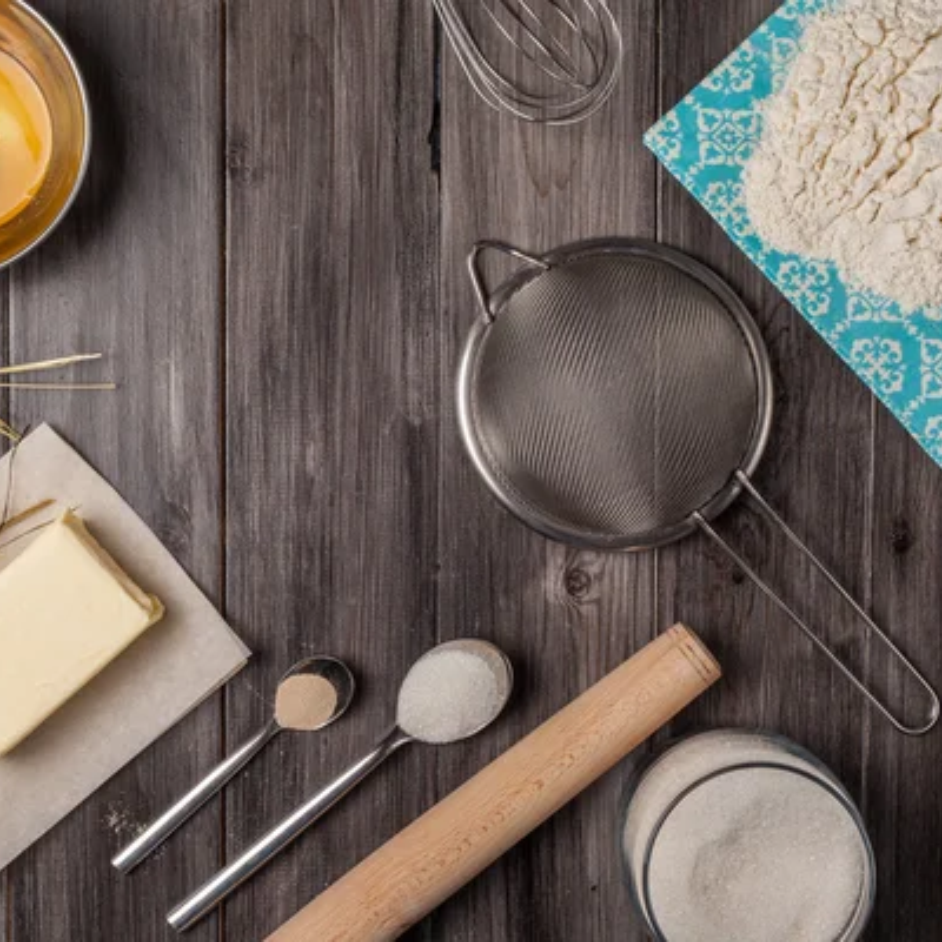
Can you tell whether the fine mesh strainer @ (629,406) is broader than 3.9in?
Yes
2in of clearance, enough for the sieve handle @ (813,634)?
Yes
If you measured the longest edge of the fine mesh strainer @ (629,406) and of the measuring spoon with flour @ (420,717), which would be greater?
The fine mesh strainer
What's the length of the vector from the sieve handle @ (813,634) to the stick of butter @ (27,641)? Round it.
Approximately 13in
What's the depth of the stick of butter @ (27,641) in this frame? Round it.
Approximately 24in
Determine the length of the sieve handle @ (813,634). Round it.
Approximately 5in
